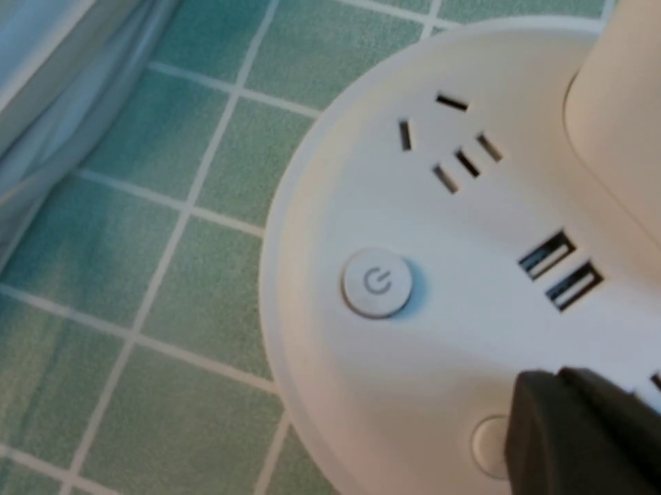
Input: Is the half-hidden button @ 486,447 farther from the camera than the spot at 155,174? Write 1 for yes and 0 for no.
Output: 0
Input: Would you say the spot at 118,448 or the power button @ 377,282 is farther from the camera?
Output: The spot at 118,448.
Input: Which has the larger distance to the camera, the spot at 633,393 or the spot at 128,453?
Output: The spot at 128,453.
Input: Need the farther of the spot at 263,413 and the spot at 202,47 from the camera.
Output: The spot at 202,47.
